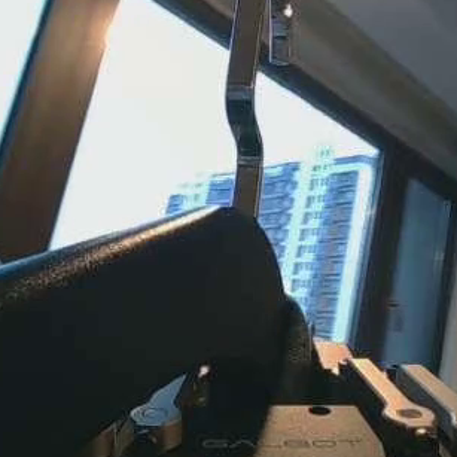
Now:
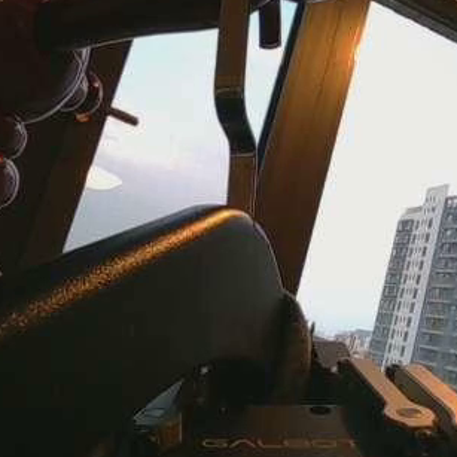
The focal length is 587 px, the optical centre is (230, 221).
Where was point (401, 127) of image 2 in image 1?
[152, 114]
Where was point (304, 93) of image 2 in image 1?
[55, 74]
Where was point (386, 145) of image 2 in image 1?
[137, 130]
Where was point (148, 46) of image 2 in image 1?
out of view
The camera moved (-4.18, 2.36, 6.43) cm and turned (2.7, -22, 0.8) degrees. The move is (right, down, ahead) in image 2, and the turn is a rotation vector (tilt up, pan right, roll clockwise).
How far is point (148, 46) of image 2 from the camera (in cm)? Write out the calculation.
Match in image 1: out of view, so can't triangulate
Depth ≈ 125.3 cm
